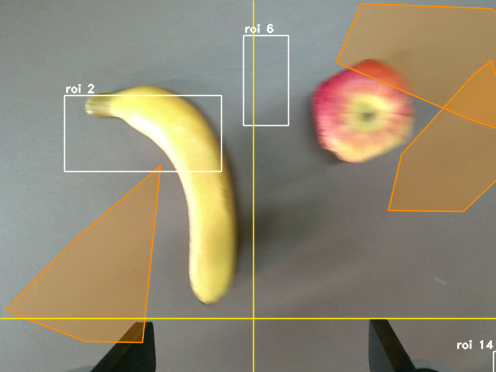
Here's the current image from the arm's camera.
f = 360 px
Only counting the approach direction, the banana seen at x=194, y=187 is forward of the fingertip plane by 0.120 m.
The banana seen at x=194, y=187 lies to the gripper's left.
